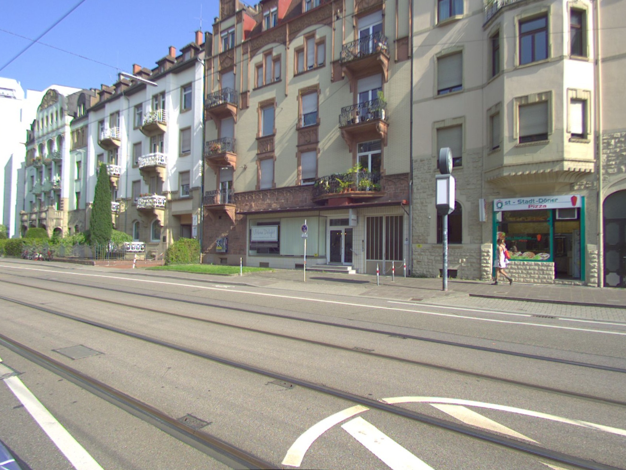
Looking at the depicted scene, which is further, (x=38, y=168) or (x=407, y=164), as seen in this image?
(x=38, y=168)

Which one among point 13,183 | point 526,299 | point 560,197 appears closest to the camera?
point 526,299

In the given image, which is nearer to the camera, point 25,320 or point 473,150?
point 25,320

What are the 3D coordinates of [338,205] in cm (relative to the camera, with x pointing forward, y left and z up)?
(2127, -134, 152)

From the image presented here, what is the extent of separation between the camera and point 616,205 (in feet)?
50.9

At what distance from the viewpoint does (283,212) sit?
23965 mm

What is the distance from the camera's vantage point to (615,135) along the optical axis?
50.6ft

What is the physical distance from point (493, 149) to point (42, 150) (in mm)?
54391

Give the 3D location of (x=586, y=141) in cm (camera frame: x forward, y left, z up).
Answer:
(1564, -1035, 343)

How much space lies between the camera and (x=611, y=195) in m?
15.7

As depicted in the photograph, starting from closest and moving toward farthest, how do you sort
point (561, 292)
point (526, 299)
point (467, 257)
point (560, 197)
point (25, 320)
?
point (25, 320) < point (526, 299) < point (561, 292) < point (560, 197) < point (467, 257)

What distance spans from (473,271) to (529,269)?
2.14m

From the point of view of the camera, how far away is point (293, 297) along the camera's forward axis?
1261cm

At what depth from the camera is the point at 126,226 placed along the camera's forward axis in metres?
35.9

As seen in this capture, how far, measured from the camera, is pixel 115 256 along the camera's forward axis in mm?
31988

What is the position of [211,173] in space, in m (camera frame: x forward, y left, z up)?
(28.84, 7.66, 4.50)

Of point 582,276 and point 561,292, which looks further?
point 582,276

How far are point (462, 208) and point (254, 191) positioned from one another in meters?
13.4

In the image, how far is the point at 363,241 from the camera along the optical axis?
21336mm

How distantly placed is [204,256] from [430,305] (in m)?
20.2

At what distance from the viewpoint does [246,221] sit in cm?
2645

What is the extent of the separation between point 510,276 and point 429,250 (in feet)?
11.8

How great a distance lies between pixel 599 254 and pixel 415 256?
23.0ft
